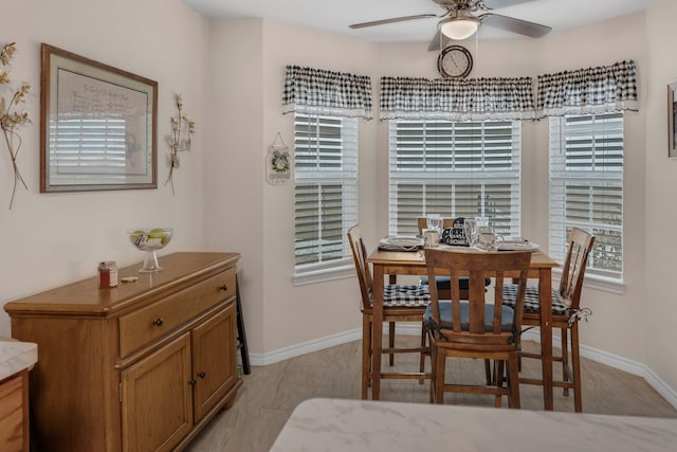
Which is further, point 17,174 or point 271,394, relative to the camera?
point 271,394

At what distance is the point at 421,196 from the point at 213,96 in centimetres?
191

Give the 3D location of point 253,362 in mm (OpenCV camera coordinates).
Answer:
(-618, 990, 3938)

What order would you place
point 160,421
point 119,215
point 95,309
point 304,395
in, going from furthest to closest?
1. point 304,395
2. point 119,215
3. point 160,421
4. point 95,309

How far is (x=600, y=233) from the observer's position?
405 centimetres

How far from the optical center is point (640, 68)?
3.70 meters

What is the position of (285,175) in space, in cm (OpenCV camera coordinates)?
(-39, -37, 398)

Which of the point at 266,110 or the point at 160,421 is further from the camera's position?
the point at 266,110

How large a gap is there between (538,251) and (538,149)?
1.61 metres

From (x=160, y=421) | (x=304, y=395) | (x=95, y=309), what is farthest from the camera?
(x=304, y=395)

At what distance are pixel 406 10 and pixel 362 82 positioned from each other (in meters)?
0.74

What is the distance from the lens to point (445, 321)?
2.69m

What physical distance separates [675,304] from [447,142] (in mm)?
2116

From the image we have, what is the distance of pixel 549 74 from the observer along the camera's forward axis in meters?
4.26

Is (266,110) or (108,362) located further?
(266,110)

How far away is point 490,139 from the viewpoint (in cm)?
458

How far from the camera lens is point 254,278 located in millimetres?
3932

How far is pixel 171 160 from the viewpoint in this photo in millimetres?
3396

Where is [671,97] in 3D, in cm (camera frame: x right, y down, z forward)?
(201, -77, 329)

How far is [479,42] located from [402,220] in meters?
1.60

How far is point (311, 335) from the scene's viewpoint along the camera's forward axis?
426 cm

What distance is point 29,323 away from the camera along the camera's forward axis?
6.52ft

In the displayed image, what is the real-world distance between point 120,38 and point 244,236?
1582 mm
